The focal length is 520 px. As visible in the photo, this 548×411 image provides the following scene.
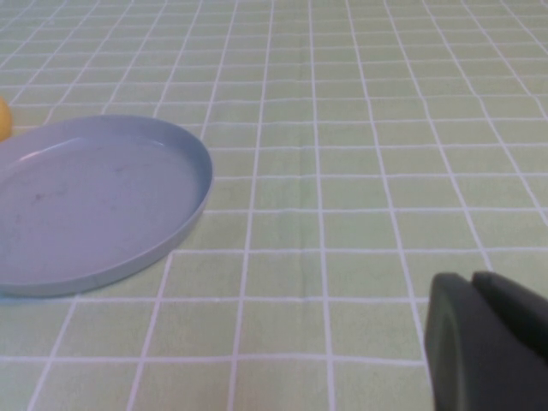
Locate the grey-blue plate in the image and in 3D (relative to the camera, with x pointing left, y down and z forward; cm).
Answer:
(94, 201), at (12.7, -1.1, 37.4)

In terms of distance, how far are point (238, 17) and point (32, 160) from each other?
36.5 cm

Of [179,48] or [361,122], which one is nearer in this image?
[361,122]

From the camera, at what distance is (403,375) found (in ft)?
0.850

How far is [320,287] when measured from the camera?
30.7 centimetres

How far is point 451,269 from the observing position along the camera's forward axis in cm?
31.5

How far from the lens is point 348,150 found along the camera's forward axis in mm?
423

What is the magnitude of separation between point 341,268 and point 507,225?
118 mm

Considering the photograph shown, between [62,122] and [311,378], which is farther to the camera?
[62,122]

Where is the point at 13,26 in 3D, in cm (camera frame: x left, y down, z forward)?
(33.1, -24.4, 66.9)

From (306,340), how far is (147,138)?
0.237 meters

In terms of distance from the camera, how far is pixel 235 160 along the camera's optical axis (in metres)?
0.416

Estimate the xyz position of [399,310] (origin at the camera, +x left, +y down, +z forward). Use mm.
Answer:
(-71, 52, 291)

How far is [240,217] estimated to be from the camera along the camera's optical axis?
360mm

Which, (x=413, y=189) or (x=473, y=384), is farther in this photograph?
(x=413, y=189)

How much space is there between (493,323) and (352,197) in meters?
0.285

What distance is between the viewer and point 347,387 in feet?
0.836

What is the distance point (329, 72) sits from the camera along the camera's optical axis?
0.537 meters
